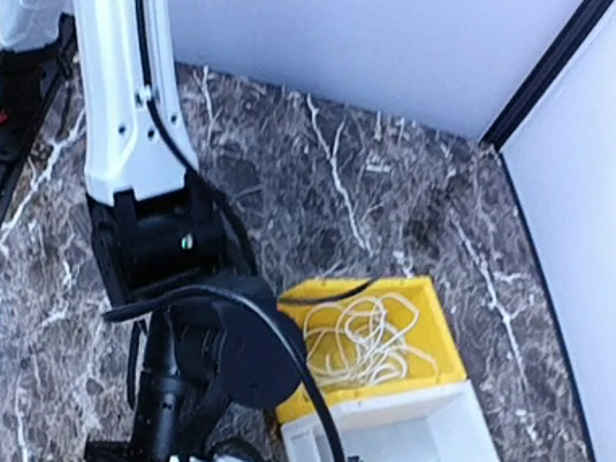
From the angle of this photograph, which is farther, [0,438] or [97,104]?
[0,438]

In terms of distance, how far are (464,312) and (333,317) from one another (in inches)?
8.02

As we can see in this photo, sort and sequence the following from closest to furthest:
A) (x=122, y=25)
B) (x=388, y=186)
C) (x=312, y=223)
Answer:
(x=122, y=25), (x=312, y=223), (x=388, y=186)

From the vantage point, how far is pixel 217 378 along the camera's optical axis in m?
0.278

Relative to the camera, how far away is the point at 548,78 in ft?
2.784

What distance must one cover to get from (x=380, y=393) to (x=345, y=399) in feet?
0.117

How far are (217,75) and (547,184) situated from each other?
21.38 inches

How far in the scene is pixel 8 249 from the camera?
50.6 centimetres

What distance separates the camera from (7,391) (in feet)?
1.403

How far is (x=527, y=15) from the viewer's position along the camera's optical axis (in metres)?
0.784

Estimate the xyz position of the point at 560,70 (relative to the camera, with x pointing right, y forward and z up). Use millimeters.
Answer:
(420, 832, 268)

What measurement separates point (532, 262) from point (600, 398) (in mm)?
229

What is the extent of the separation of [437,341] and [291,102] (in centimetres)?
42.9

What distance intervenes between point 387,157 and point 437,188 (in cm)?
8.8

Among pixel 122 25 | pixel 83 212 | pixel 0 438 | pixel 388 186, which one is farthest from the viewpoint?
pixel 388 186

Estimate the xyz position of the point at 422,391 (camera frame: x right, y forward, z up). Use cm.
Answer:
(10.5, 48.9, -14.9)

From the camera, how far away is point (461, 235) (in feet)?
2.493

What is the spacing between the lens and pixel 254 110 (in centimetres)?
76.3

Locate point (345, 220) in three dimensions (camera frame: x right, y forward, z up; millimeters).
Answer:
(47, 697, 13)

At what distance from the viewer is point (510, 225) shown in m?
0.814

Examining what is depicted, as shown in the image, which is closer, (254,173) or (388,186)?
(254,173)

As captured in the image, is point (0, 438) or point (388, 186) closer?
point (0, 438)

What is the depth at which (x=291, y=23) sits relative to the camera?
0.789m
